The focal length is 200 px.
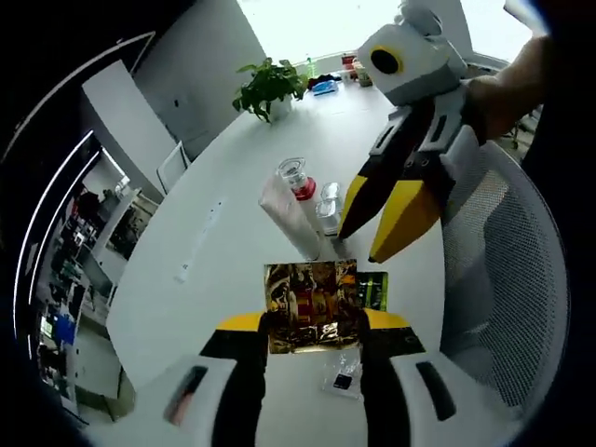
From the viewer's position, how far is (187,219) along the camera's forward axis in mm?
628

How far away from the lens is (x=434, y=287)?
0.24m

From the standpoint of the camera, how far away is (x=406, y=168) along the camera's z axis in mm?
99

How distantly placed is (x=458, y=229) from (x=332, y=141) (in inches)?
17.55

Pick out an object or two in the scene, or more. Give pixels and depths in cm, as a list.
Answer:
- gold foil sachet (312, 305): 11.3 cm
- green packet (374, 290): 27.3 cm

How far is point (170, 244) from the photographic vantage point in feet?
1.91

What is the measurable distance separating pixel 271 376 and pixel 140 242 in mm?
912

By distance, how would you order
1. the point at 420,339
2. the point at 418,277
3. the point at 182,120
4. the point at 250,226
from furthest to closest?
the point at 182,120 → the point at 250,226 → the point at 418,277 → the point at 420,339

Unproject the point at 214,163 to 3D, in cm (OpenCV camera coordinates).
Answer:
(-42.3, -28.9, 86.0)

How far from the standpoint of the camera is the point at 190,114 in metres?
2.41

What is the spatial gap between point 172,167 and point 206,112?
1999 mm

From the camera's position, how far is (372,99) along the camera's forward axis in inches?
27.97

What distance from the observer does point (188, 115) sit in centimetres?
244.1

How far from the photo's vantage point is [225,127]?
102.28 inches

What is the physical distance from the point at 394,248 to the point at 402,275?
221mm

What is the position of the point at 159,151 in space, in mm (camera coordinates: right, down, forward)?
(-2001, -1009, 2102)

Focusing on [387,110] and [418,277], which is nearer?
[418,277]

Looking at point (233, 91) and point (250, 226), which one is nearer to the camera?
point (250, 226)
